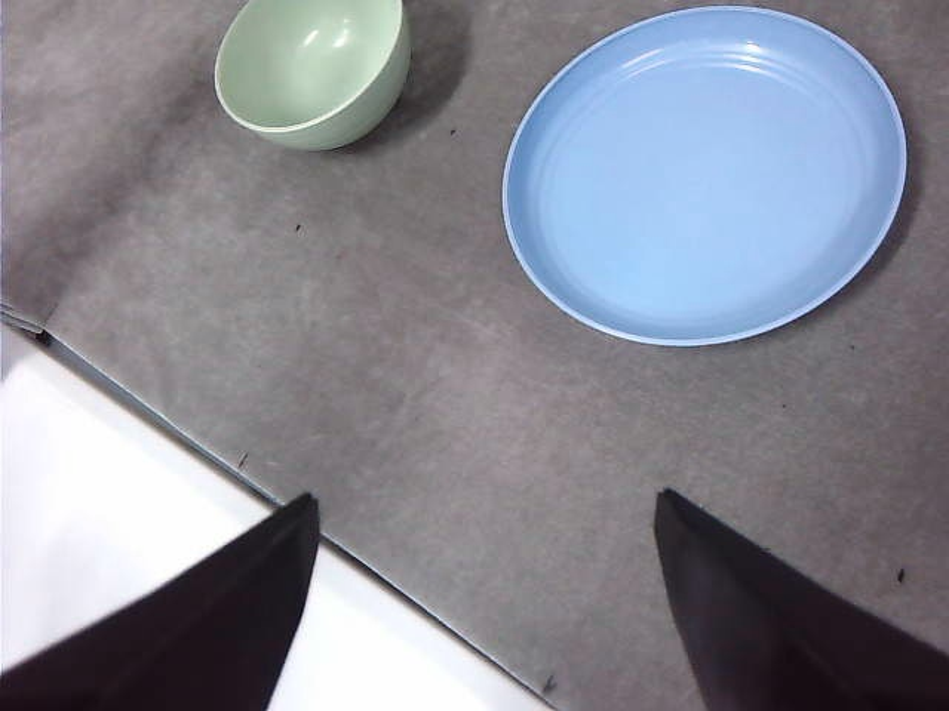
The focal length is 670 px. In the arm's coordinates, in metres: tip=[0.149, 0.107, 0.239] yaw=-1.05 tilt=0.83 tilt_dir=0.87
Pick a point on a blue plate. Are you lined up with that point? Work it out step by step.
Blue plate: pixel (706, 169)
Going straight down, the gripper lands at: (651, 588)
Gap right in the image ≈ 0.050 m
Gap up in the image ≈ 0.217 m
Image right, in the arm's axes = (cos(yaw), sin(yaw)) = (cos(-1.05), sin(-1.05)) = (0.498, -0.867)
Image up, in the arm's axes = (-sin(yaw), cos(yaw)) = (0.867, 0.498)
Move = gap right · image right + gap up · image up = 0.050 · (0.498, -0.867) + 0.217 · (0.867, 0.498) = (0.213, 0.065) m
Target = tip + move = (0.149, 0.107) + (0.213, 0.065) = (0.362, 0.172) m
Length of the move = √(0.213² + 0.065²) = 0.223 m
Lined up (within 0.02 m)? 0.223 ≥ 0.02, so no
